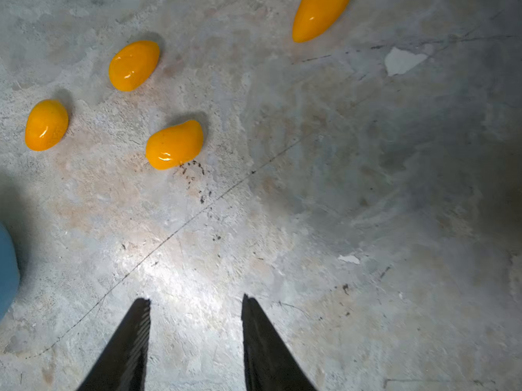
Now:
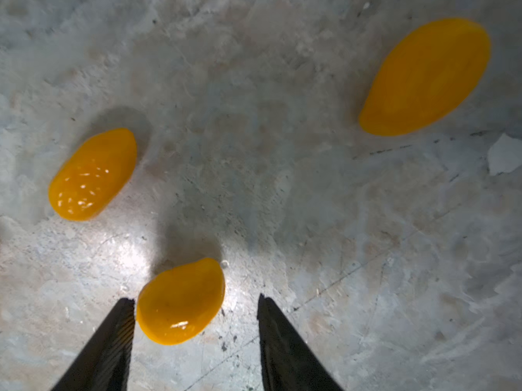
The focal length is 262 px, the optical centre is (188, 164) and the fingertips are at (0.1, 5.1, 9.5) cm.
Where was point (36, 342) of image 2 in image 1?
[82, 187]
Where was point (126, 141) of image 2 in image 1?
[153, 44]
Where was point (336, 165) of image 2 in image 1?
[280, 69]
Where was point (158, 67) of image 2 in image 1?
[177, 12]
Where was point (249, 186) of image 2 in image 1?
[225, 82]
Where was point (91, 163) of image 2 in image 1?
[133, 49]
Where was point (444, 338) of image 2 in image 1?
[367, 205]
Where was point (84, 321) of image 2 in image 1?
[114, 173]
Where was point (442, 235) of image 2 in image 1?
[357, 119]
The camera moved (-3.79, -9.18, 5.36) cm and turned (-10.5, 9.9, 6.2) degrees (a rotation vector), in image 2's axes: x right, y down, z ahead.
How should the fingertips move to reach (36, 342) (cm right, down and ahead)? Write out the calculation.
Match in image 1: (82, 187)
Lens distortion: small
With the camera's turn undone = (82, 187) rotated by (10.5, -9.9, -6.2) degrees = (26, 154)
Shift in y = 154 - 342 = -188 px
Pixels from centre = 154 - 164 = -10 px
Depth = (focal length * move down - pixels from centre * move ahead) / shift = (262 * (-9.18) - (-10) * 5.36) / (-188) = (-2405.16 - (-53.6)) / (-188) = -2351.56 / (-188) = 12.5 cm
Right of the camera ≈ -7.3 cm
Down from the camera ≈ 7.9 cm
From the fingertips = (right, down, depth) - fingertips = (-7.3, 7.9, 12.5) - (0.1, 5.1, 9.5) = (-7.4, 2.8, 3.0) cm
Between the fingers? no
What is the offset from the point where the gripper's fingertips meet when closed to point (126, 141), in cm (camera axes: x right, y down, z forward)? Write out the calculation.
Match in image 1: (153, 44)
Lens distortion: small, but non-square pixels can throw off triangulation
Depth by eye ≈ 9.7 cm
Right of the camera = (x - centre x) * depth / focal length = (126 - 188) * 9.7 / 262 = -2.3 cm
Down from the camera = (y - centre y) * depth / focal length = (141 - 164) * 9.7 / 262 = -0.9 cm
From the fingertips = (right, down, depth) - fingertips = (-2.3, -0.9, 9.7) - (0.1, 5.1, 9.5) = (-2.4, -6.0, 0.2) cm
Between the fingers? no
